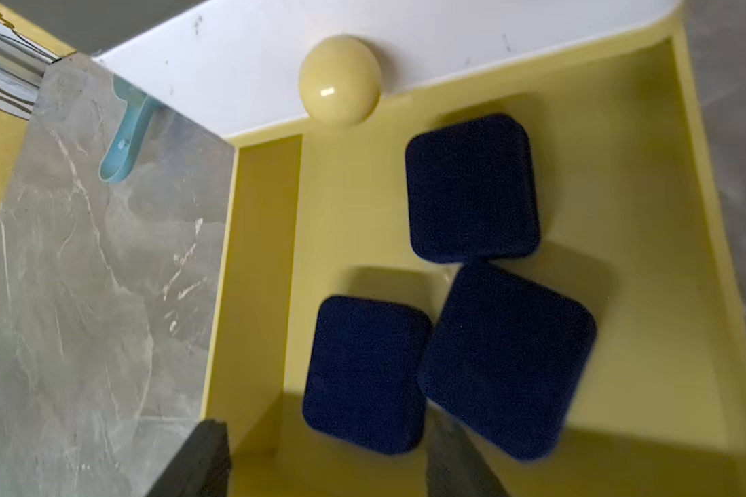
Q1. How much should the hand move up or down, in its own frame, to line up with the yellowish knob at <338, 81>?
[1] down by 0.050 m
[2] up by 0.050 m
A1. 2

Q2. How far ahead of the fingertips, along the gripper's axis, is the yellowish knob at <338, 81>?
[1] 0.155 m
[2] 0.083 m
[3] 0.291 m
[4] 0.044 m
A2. 2

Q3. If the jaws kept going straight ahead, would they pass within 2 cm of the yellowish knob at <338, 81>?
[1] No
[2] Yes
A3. 1

